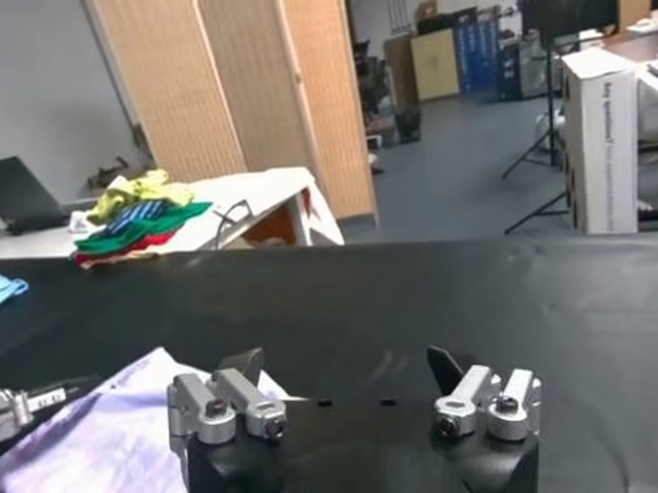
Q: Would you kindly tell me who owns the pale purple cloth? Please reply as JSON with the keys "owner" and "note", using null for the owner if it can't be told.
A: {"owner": null, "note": "The photo does not show who owns the cloth."}
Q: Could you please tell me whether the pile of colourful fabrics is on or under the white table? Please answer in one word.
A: On
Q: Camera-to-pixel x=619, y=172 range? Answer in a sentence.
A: The depth is 4 ft.
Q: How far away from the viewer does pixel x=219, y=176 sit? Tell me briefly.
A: Depth: 9 ft.
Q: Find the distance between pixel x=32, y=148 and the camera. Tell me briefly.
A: Roughly 12 ft from the viewpoint.
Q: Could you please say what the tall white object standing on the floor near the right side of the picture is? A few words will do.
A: A white cardboard box
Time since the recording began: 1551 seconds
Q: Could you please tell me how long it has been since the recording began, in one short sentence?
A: It has been 1551 seconds since the recording began.
